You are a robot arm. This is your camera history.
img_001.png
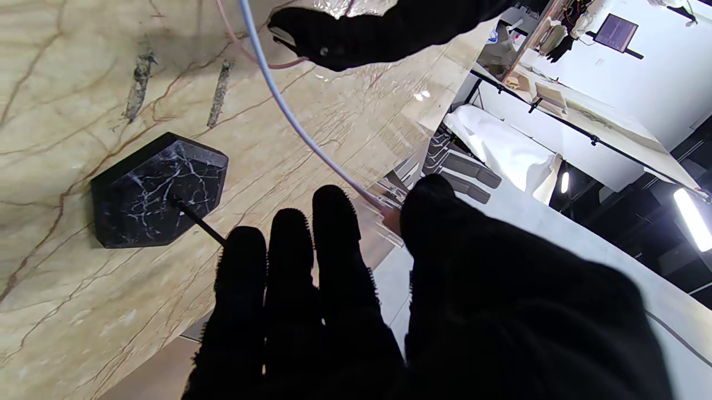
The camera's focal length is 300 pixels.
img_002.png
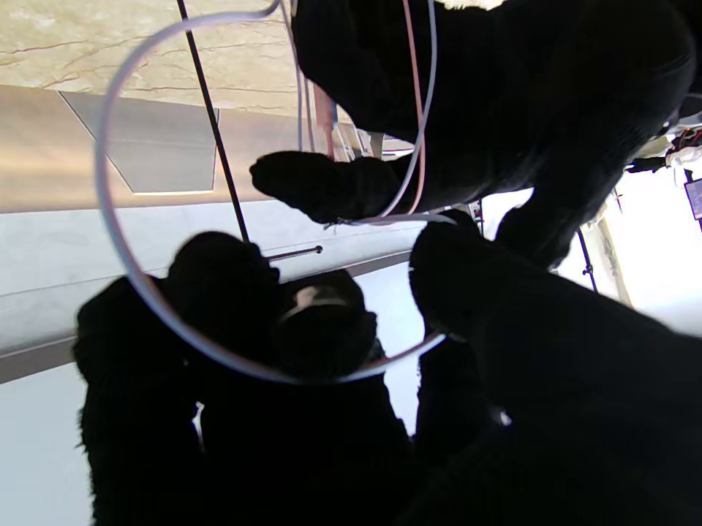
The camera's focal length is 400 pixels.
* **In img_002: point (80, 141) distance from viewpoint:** 47.7 centimetres
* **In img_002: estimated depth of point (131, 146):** 52.4 centimetres
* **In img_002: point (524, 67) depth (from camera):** 15.8 centimetres
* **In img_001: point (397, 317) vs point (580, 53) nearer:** Point (397, 317)
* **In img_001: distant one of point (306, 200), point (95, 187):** Point (306, 200)
